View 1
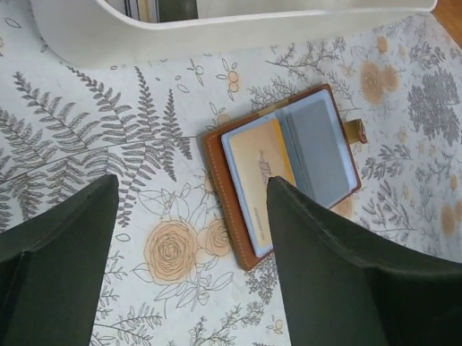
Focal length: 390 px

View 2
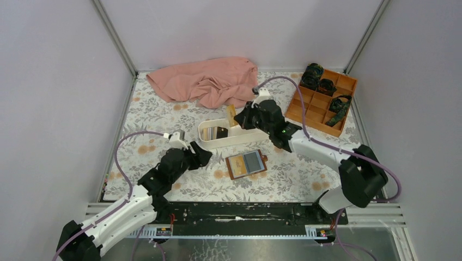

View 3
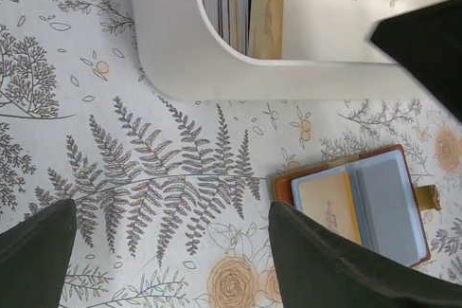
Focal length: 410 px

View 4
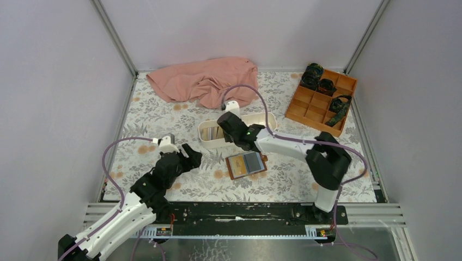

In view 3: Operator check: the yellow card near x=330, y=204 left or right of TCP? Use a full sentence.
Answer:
Aligning the TCP with the yellow card near x=330, y=204 requires a shift to the right.
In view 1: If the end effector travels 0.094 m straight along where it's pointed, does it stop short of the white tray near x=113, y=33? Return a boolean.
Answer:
false
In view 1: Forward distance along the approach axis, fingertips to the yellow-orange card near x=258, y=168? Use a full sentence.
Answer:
Along the tool axis, the yellow-orange card near x=258, y=168 sits beyond the tool tip by 0.081 m.
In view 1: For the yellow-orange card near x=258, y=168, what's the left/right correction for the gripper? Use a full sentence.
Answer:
Taken left-right from the claw, the yellow-orange card near x=258, y=168 is located 0.045 m right.
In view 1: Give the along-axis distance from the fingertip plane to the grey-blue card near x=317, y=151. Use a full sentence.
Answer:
The axial distance from the jaws to the grey-blue card near x=317, y=151 is 0.114 m.
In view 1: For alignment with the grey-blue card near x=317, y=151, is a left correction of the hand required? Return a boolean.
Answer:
false
